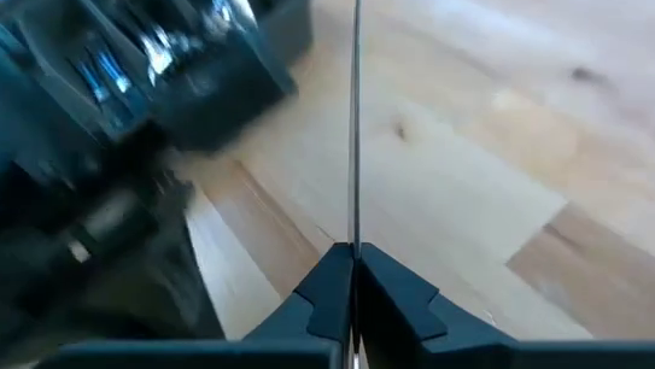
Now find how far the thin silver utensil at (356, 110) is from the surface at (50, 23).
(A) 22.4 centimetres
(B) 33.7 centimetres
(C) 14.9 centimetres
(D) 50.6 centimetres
B
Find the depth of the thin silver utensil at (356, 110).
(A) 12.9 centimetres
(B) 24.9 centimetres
B
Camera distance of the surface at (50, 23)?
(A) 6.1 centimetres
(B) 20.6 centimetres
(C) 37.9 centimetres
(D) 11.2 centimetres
C
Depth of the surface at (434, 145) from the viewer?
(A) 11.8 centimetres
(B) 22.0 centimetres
B
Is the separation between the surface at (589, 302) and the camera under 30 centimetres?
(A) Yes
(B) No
A
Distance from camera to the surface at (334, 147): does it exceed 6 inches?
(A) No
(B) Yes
B
